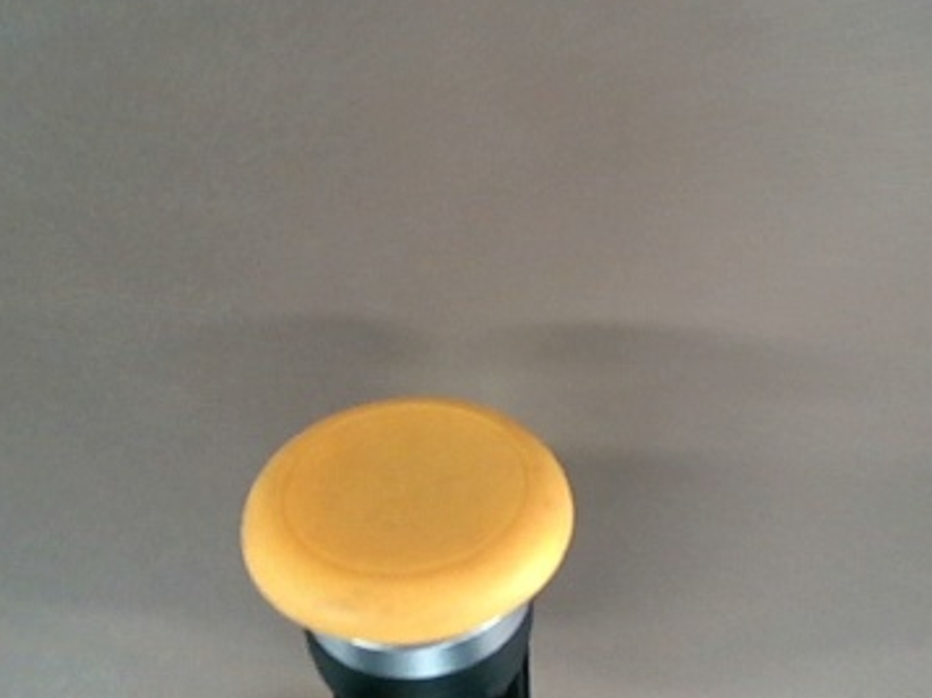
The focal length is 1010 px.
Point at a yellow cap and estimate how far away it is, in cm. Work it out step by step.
Position in the image: (407, 524)
Edges: (243, 522), (571, 522)
Size in the image = 571 − 243 = 328 px
Real size ≈ 3.7 cm
Distance = focal length × real size / size in the image = 1010 × 3.7 / 328 = 11.4 cm
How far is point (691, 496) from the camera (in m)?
0.17
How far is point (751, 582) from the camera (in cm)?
18.3
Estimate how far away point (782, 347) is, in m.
0.16
